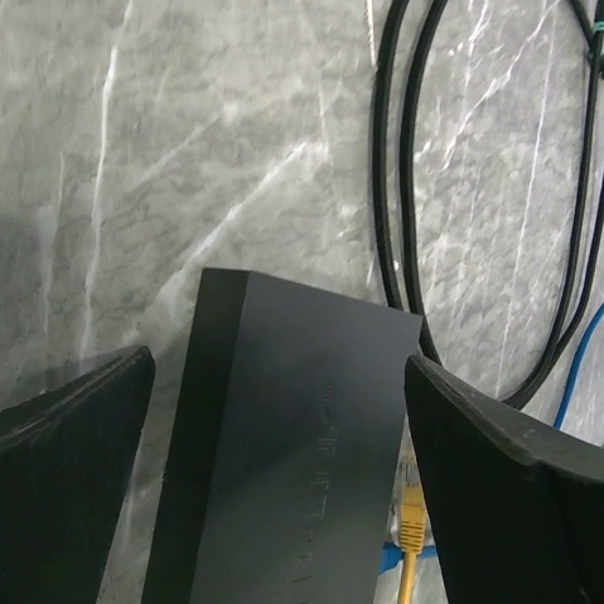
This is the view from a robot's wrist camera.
Input: Is the yellow plug at (414, 510) left or right of the robot hand?
Output: right
